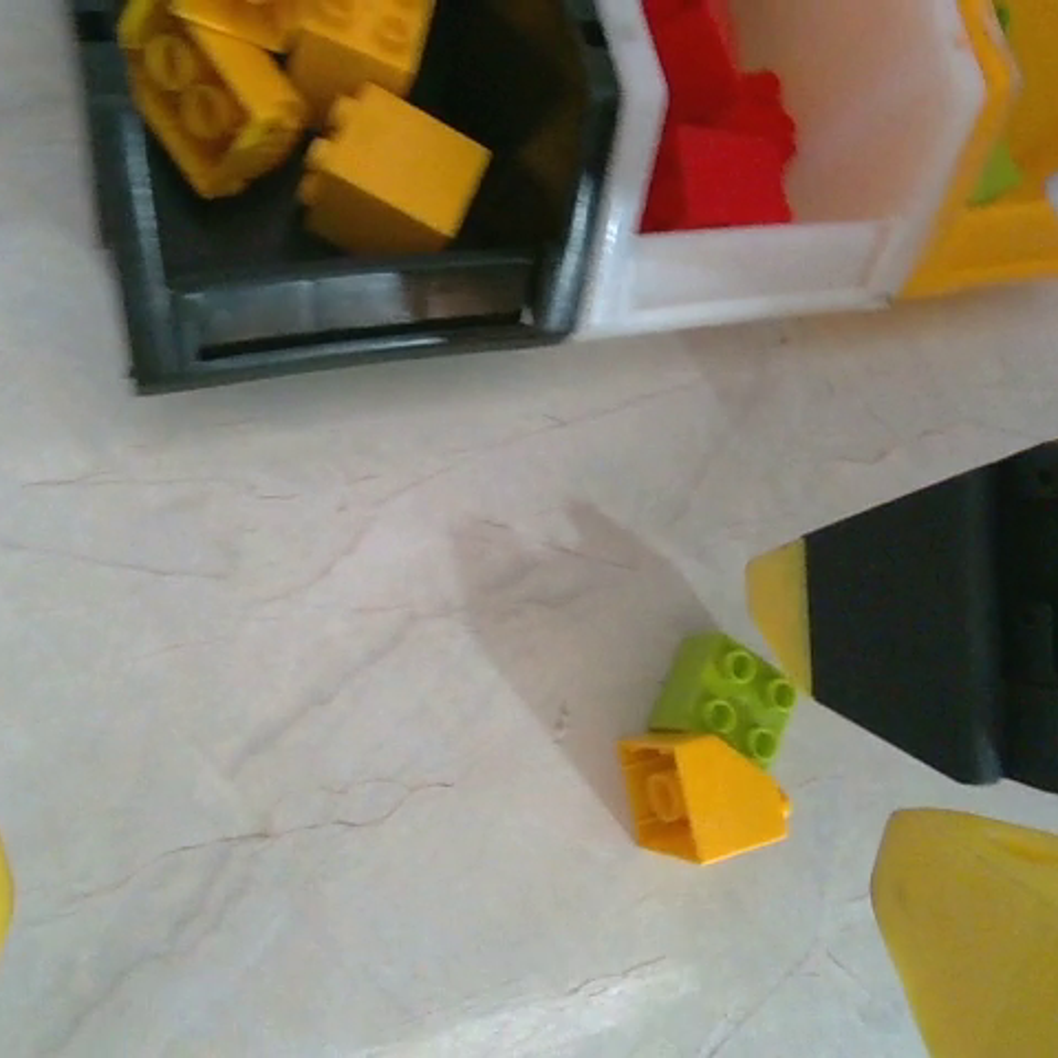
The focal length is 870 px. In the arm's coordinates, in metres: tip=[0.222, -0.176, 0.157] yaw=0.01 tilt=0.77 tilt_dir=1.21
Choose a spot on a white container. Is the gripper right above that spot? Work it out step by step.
White container: pixel (882, 82)
Where the gripper would land: (255, 799)
Offset right in the picture ≈ 0.169 m
Offset up in the picture ≈ 0.205 m
Picture right, in the arm's axes = (cos(yaw), sin(yaw)) = (cos(0.01), sin(0.01)) = (1.000, 0.010)
Picture up, in the arm's axes = (-sin(yaw), cos(yaw)) = (-0.010, 1.000)
Move = offset right × picture right + offset up × picture up = 0.169 × (1.000, 0.010) + 0.205 × (-0.010, 1.000) = (0.167, 0.207) m
Goal = tip + move = (0.222, -0.176) + (0.167, 0.207) = (0.389, 0.031) m
Length of the move = √(0.167² + 0.207²) = 0.266 m
Lined up (within 0.02 m)? 0.266 ≥ 0.02, so no
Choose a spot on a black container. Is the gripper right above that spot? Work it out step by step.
Black container: pixel (232, 296)
Where the gripper would land: (255, 799)
Offset right in the picture ≈ -0.017 m
Offset up in the picture ≈ 0.115 m
Picture right, in the arm's axes = (cos(yaw), sin(yaw)) = (cos(0.01), sin(0.01)) = (1.000, 0.010)
Picture up, in the arm's axes = (-sin(yaw), cos(yaw)) = (-0.010, 1.000)
Move = offset right × picture right + offset up × picture up = -0.017 × (1.000, 0.010) + 0.115 × (-0.010, 1.000) = (-0.018, 0.115) m
Goal = tip + move = (0.222, -0.176) + (-0.018, 0.115) = (0.204, -0.061) m
Length of the move = √((-0.018)² + 0.115²) = 0.116 m
Lined up (within 0.02 m)? 0.116 ≥ 0.02, so no
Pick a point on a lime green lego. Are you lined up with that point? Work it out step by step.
Lime green lego: pixel (726, 693)
Where the gripper would land: (255, 799)
Offset right in the picture ≈ 0.128 m
Offset up in the picture ≈ 0.027 m
Picture right, in the arm's axes = (cos(yaw), sin(yaw)) = (cos(0.01), sin(0.01)) = (1.000, 0.010)
Picture up, in the arm's axes = (-sin(yaw), cos(yaw)) = (-0.010, 1.000)
Move = offset right × picture right + offset up × picture up = 0.128 × (1.000, 0.010) + 0.027 × (-0.010, 1.000) = (0.128, 0.028) m
Goal = tip + move = (0.222, -0.176) + (0.128, 0.028) = (0.350, -0.148) m
Length of the move = √(0.128² + 0.028²) = 0.131 m
Lined up (within 0.02 m)? 0.131 ≥ 0.02, so no
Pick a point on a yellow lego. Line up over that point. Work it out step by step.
Yellow lego: pixel (393, 177)
Where the gripper would land: (255, 799)
Offset right in the picture ≈ 0.024 m
Offset up in the picture ≈ 0.160 m
Picture right, in the arm's axes = (cos(yaw), sin(yaw)) = (cos(0.01), sin(0.01)) = (1.000, 0.010)
Picture up, in the arm's axes = (-sin(yaw), cos(yaw)) = (-0.010, 1.000)
Move = offset right × picture right + offset up × picture up = 0.024 × (1.000, 0.010) + 0.160 × (-0.010, 1.000) = (0.022, 0.160) m
Goal = tip + move = (0.222, -0.176) + (0.022, 0.160) = (0.244, -0.016) m
Length of the move = √(0.022² + 0.160²) = 0.162 m
Lined up to begin with (within 0.02 m)? 0.162 ≥ 0.02, so no
